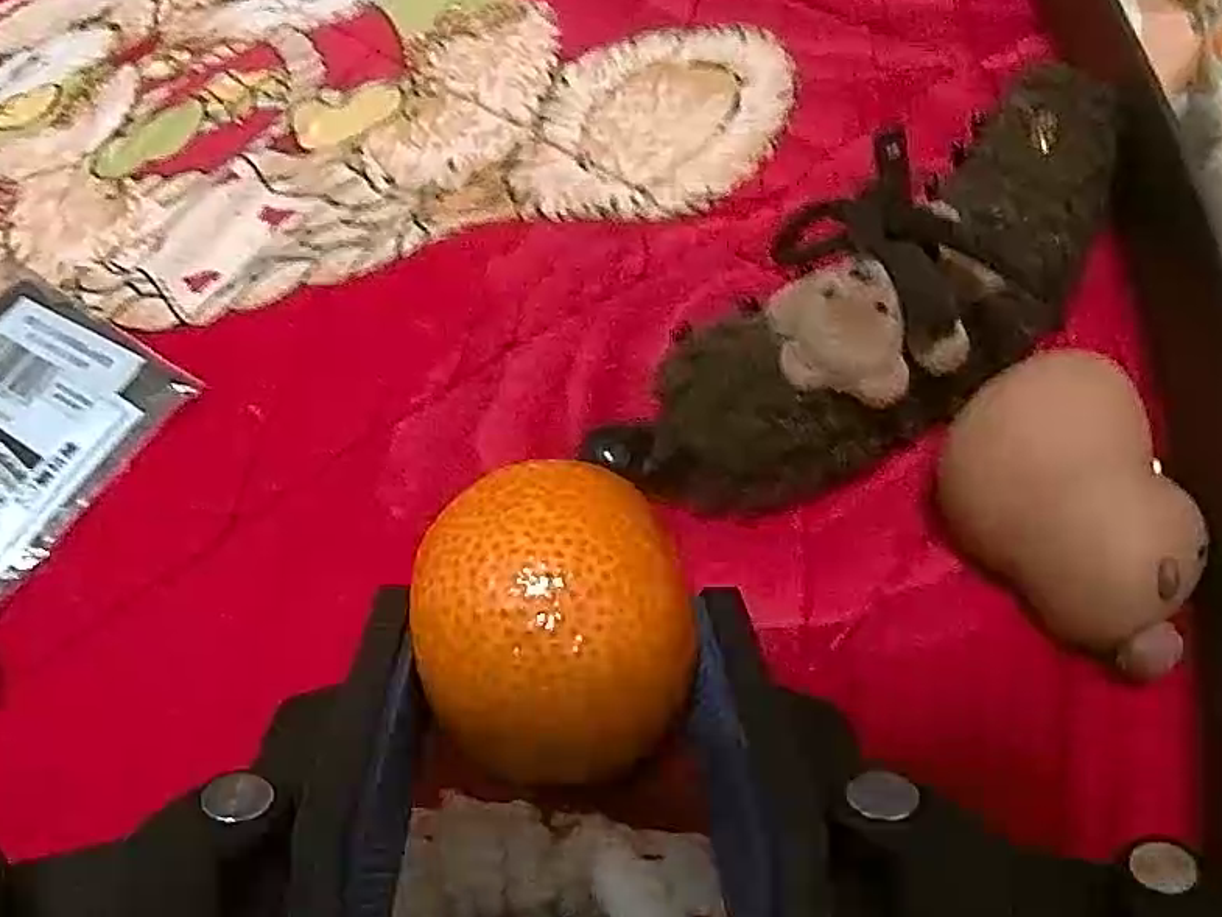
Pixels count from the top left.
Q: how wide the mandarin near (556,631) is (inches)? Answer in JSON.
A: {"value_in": 1.2}
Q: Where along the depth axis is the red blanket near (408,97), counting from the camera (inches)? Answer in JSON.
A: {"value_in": 10.0}
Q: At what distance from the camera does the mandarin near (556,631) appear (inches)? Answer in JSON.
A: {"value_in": 3.8}
